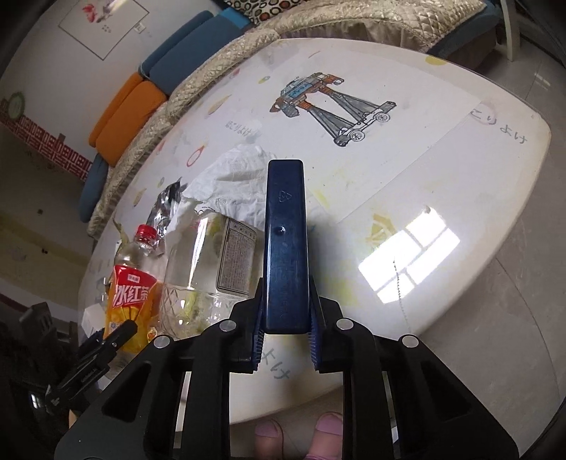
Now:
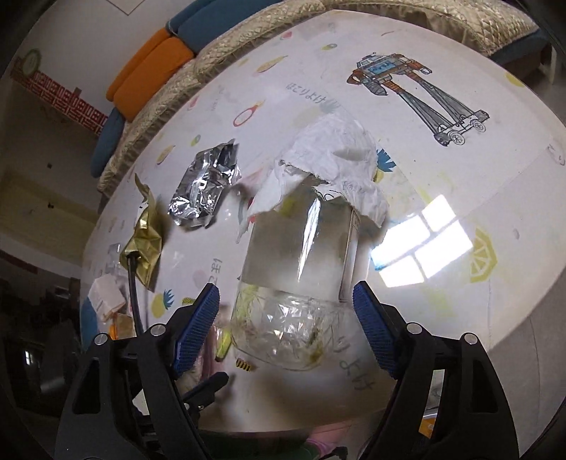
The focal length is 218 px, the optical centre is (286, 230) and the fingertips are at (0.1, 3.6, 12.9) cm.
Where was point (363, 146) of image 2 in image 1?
[256, 167]
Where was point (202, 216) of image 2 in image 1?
[161, 245]
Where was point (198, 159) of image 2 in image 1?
[159, 199]
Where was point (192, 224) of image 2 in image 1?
[157, 253]
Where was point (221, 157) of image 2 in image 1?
[172, 195]
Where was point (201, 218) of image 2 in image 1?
[161, 247]
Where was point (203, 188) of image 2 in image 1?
[159, 221]
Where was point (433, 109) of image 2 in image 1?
[337, 116]
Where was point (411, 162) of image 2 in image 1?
[309, 170]
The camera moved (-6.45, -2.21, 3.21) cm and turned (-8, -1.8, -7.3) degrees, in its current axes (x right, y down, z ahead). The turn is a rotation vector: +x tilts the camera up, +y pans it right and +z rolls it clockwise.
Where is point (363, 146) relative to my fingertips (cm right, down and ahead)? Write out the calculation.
Same point in image 1: (256, 167)
Lens distortion: too large to triangulate
Estimated depth ~ 13.6 cm
Right of the camera ~ 5.4 cm
Down from the camera ~ -5.8 cm
Offset = (right, down, depth) - fingertips = (5.4, -5.8, 13.6) - (0.1, 3.6, 12.9) = (5.3, -9.4, 0.7) cm
Between the fingers? no
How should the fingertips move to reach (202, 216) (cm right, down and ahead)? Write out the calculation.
Same point in image 1: (161, 245)
Lens distortion: too large to triangulate
Estimated depth ~ 22.7 cm
Right of the camera ~ -9.2 cm
Down from the camera ~ -1.6 cm
Offset = (right, down, depth) - fingertips = (-9.2, -1.6, 22.7) - (0.1, 3.6, 12.9) = (-9.3, -5.2, 9.8) cm
Between the fingers? no
